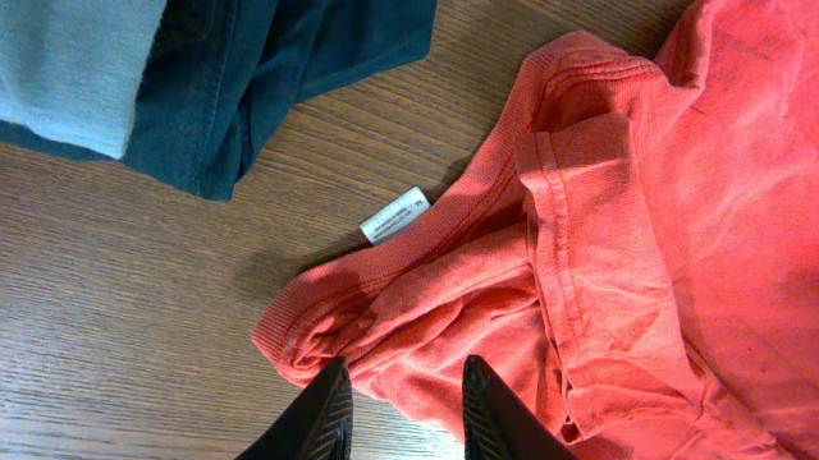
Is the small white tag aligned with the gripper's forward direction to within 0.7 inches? yep
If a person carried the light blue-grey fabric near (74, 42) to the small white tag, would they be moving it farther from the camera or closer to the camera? farther
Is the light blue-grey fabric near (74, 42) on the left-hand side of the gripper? yep
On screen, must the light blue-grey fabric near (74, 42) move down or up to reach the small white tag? down
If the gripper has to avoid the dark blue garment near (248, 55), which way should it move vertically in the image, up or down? down
